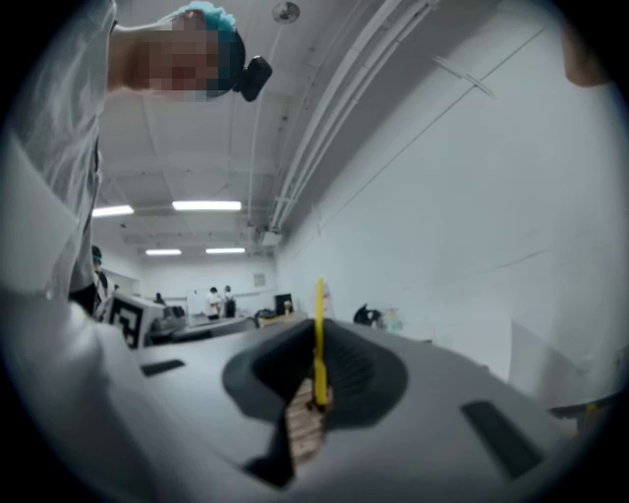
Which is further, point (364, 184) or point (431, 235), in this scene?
point (364, 184)

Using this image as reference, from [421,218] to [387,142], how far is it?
0.840 m

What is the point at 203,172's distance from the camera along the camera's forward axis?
239.0cm

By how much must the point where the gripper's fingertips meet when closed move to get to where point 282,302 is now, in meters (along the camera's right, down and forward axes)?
(-0.837, 1.251, 3.165)

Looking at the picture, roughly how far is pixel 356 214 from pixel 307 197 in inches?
64.09

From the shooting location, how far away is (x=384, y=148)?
1234 millimetres

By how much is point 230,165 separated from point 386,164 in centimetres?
283.7

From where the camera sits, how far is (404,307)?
3.577 feet

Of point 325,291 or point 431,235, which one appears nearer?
point 431,235

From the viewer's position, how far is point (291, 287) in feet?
13.525

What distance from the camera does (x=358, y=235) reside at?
1620mm

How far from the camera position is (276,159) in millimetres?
2707

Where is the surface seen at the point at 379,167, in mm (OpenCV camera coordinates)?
(596, -770, 1278)

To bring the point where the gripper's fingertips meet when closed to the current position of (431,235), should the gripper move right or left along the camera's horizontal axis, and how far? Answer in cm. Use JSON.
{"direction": "right", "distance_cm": 81.1}

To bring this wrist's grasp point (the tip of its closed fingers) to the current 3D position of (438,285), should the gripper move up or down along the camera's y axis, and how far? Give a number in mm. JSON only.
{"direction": "down", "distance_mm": 219}

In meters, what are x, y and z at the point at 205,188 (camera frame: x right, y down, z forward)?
(-2.575, -1.334, 2.759)

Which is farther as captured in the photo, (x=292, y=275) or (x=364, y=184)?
(x=292, y=275)

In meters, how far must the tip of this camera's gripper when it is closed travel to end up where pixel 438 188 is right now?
1.193

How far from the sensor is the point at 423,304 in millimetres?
942

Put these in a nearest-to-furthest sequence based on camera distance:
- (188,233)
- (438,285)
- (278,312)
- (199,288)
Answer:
(438,285)
(278,312)
(188,233)
(199,288)

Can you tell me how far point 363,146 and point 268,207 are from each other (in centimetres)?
290.4

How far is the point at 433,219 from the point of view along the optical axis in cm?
87.6

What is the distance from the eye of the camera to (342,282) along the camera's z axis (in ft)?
6.291

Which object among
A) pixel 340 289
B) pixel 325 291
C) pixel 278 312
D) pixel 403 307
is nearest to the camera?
pixel 403 307

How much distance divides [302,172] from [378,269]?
157.0 centimetres

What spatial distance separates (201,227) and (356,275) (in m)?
4.760

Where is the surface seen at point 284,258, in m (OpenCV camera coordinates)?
(-1.118, 0.408, 4.741)
